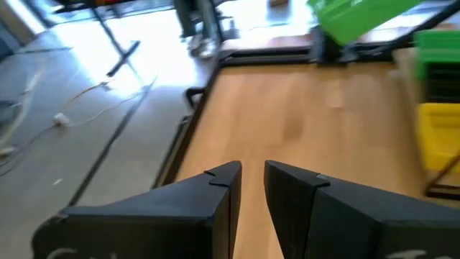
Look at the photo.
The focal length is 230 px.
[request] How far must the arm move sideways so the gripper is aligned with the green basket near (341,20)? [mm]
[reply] 185 millimetres right.
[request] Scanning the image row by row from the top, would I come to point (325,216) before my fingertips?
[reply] No.
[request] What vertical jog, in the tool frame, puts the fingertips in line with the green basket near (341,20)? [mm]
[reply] 101 millimetres up.
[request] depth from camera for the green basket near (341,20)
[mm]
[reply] Approx. 415 millimetres.
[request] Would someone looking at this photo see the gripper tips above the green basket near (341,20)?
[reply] No.
